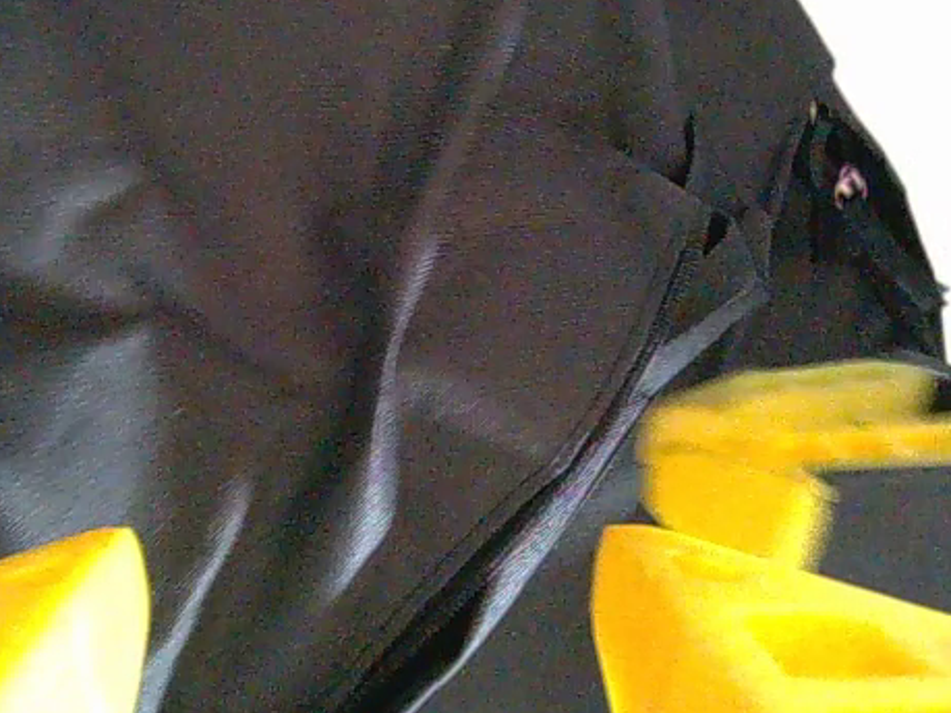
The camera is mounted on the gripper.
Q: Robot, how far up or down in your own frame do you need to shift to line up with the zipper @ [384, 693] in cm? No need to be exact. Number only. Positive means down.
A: 8
